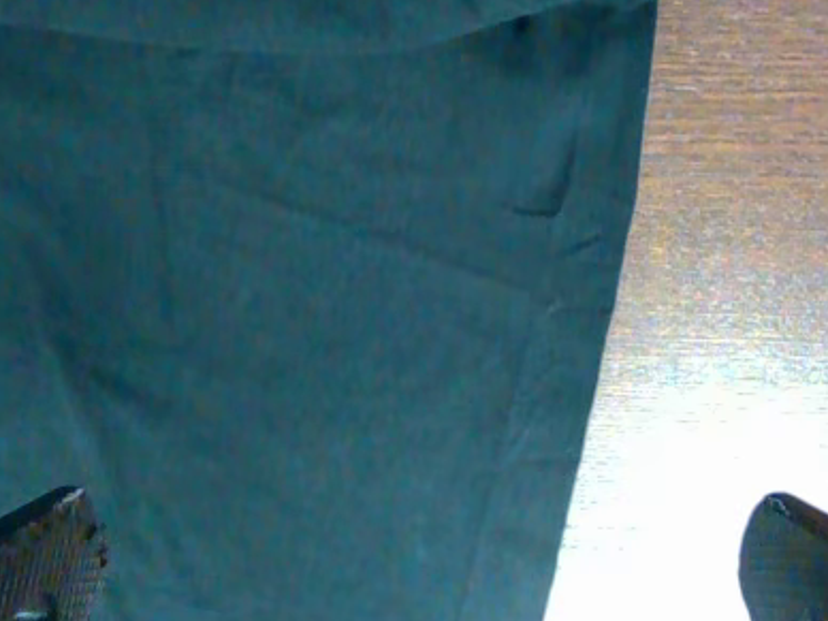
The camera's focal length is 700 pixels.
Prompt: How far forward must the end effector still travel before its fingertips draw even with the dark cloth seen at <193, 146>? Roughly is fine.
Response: 21 cm

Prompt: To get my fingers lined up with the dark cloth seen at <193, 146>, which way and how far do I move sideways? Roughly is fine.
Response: 10 cm left

